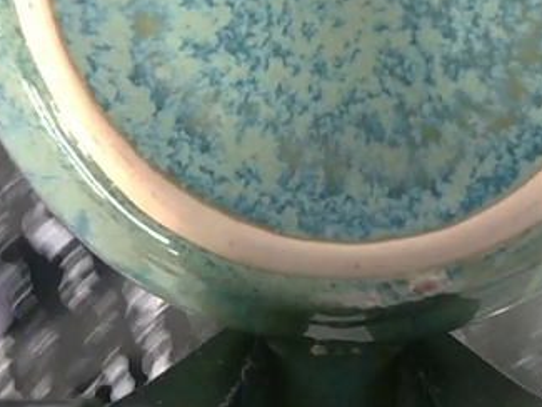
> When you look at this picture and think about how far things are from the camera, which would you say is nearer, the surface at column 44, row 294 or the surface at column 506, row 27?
The surface at column 506, row 27
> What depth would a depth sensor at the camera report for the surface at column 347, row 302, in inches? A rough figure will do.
3 in
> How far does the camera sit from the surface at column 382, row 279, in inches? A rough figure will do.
3 in
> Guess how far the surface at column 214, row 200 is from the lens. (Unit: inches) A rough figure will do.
3 in
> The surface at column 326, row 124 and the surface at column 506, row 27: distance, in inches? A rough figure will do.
1 in
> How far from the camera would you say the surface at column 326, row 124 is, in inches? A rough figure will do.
3 in
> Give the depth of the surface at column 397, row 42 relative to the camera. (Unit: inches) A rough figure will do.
3 in
